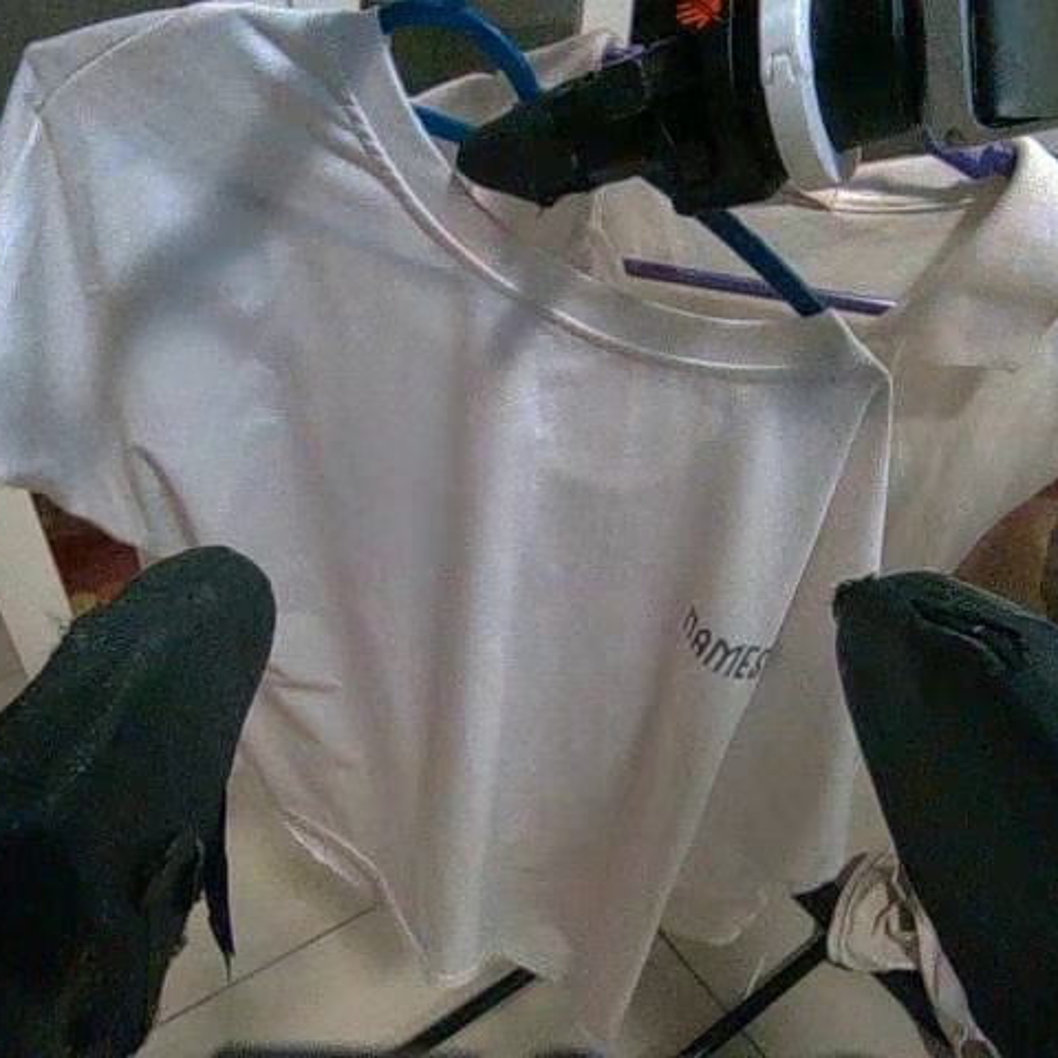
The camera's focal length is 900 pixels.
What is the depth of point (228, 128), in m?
0.33
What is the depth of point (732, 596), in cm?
34.5
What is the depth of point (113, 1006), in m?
0.07
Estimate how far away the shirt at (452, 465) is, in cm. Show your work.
Physical size ≈ 47.2 cm
Opposite edges: (35, 47), (840, 853)
Size in the image = √((840 - 35)² + (853 - 47)²) = 1139 px
Distance from the camera = focal length × physical size / size in the image = 900 × 47.2 / 1139 = 37.3 cm
